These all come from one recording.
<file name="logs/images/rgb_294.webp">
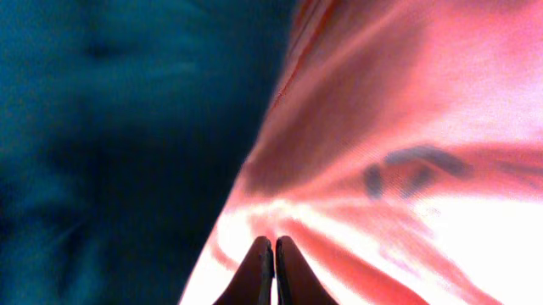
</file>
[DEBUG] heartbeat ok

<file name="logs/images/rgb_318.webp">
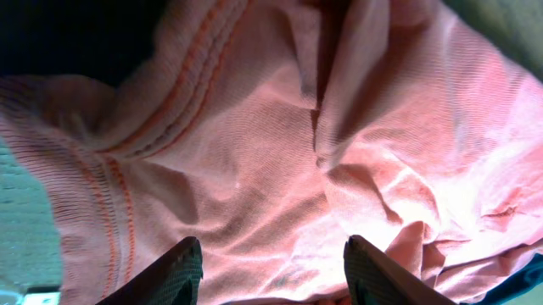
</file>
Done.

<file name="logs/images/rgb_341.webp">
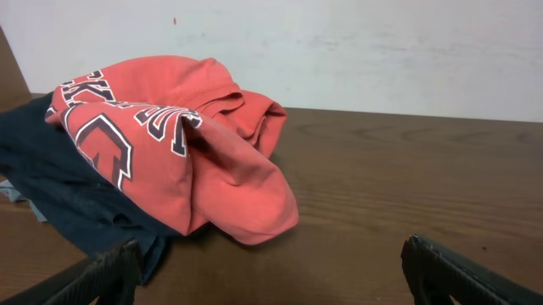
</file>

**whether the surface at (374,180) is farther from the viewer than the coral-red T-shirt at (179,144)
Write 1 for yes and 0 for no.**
1

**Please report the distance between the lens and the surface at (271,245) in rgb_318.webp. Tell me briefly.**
13.3 cm, roughly.

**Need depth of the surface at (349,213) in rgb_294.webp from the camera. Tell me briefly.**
11.6 cm from the camera.

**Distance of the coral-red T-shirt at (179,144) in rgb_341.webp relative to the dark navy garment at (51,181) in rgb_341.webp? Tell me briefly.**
Somewhere around 17.1 cm.

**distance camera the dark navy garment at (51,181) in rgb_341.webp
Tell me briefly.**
Close to 26.7 cm.

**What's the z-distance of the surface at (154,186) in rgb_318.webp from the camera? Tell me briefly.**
Around 9.1 cm.

